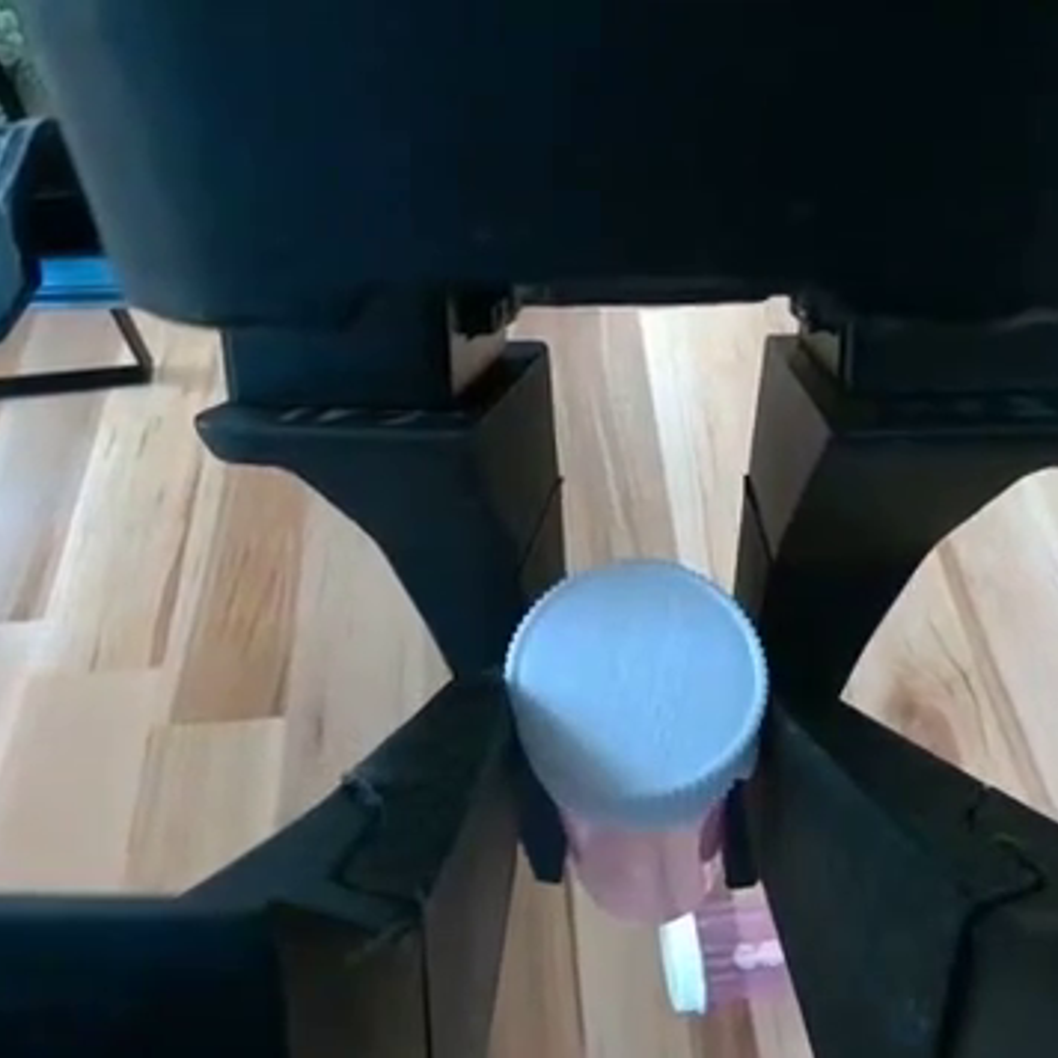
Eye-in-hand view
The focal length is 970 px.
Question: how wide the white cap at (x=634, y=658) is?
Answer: Approximately 2.5 cm.

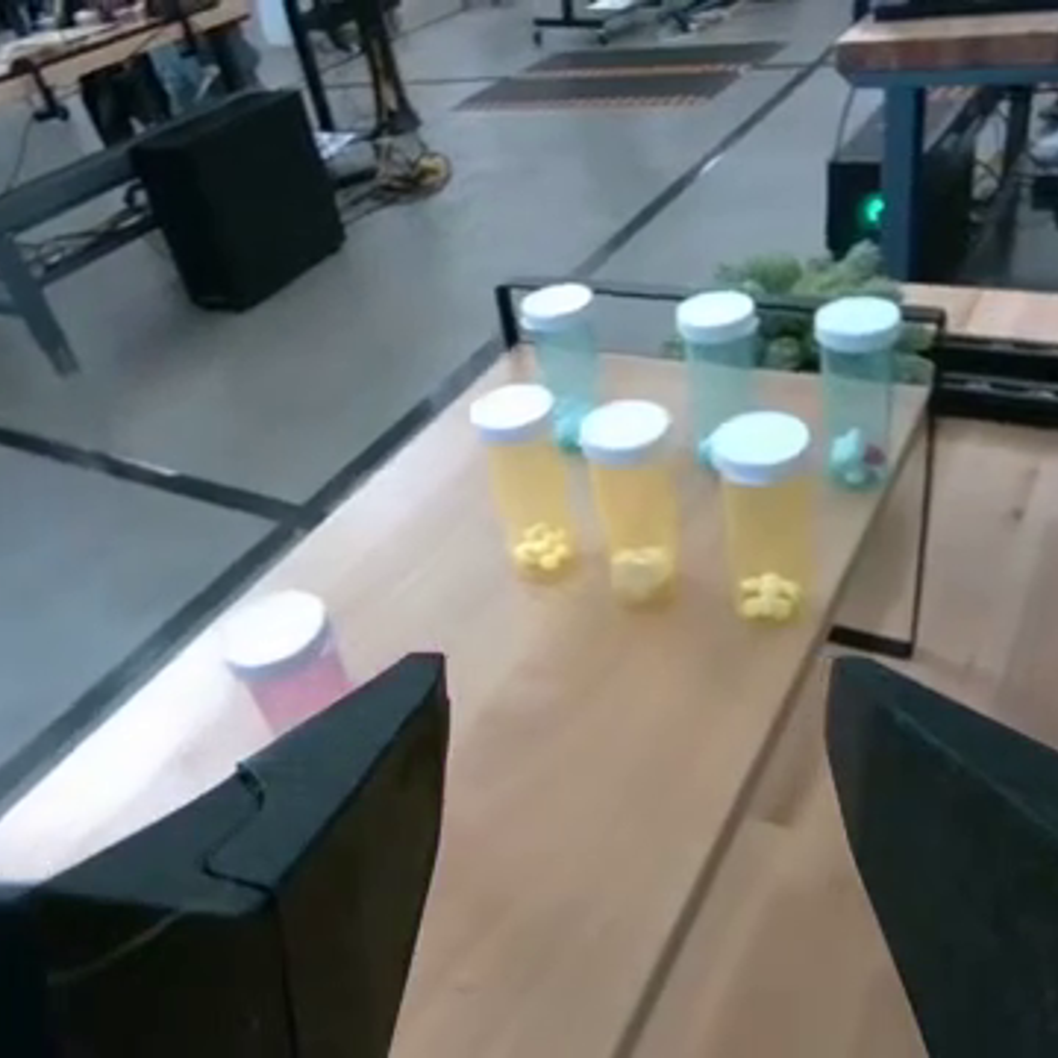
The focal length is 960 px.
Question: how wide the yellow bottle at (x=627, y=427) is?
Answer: Approximately 2.3 cm.

